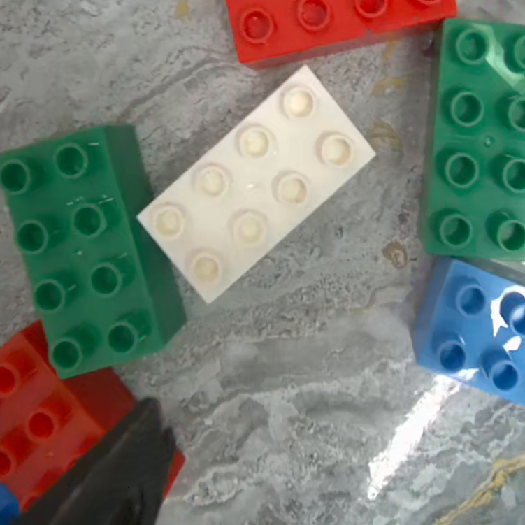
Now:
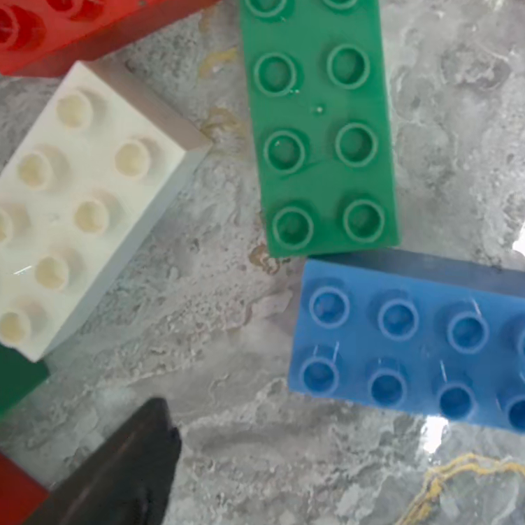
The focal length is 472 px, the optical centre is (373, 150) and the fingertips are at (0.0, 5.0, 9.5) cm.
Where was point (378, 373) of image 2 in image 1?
[501, 362]
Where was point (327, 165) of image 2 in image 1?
[491, 187]
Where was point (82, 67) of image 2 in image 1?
[307, 69]
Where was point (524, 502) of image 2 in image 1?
out of view
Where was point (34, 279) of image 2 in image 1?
[229, 232]
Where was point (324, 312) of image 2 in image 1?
[465, 304]
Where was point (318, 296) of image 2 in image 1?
[465, 290]
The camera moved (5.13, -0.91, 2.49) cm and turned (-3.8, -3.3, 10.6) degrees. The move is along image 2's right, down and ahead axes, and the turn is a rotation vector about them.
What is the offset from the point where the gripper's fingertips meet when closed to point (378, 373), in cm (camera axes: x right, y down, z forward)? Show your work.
Same point in image 1: (501, 362)
Lens distortion: small
Corrected for the turn = (501, 362) rotated by (3.8, 3.3, -10.6) degrees = (561, 300)
Parallax in x = 561 - 378 = 183 px
Pixels from centre = 561 - 373 = 188 px
Depth = (focal length · move right - pixels from centre · move ahead) / parallax = (472 · 5.13 - 188 · 2.49) / 183 = (2421.36 - 468.12) / 183 = 1953.24 / 183 = 10.7 cm
Right of the camera ≈ 0.1 cm
Down from the camera ≈ 4.8 cm
Offset = (right, down, depth) - fingertips = (0.1, 4.8, 10.7) - (0.0, 5.0, 9.5) = (0.1, -0.2, 1.2) cm
Between the fingers? maybe
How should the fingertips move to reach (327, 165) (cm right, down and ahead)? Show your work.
Same point in image 1: (491, 187)
Lens distortion: small
Corrected for the turn = (491, 187) rotated by (3.8, 3.3, -10.6) degrees = (522, 131)
Parallax in x = 522 - 327 = 195 px
Pixels from centre = 522 - 373 = 149 px
Depth = (focal length · move right - pixels from centre · move ahead) / parallax = (472 · 5.13 - 149 · 2.49) / 195 = (2421.36 - 371.01) / 195 = 2050.35 / 195 = 10.5 cm
Right of the camera = (x - centre x) · depth / focal length = (327 - 373) · 10.5 / 472 = -1.0 cm
Down from the camera = (y - centre y) · depth / focal length = (165 - 150) · 10.5 / 472 = 0.3 cm
Offset = (right, down, depth) - fingertips = (-1.0, 0.3, 10.5) - (0.0, 5.0, 9.5) = (-1.0, -4.7, 1.0) cm
Between the fingers? no
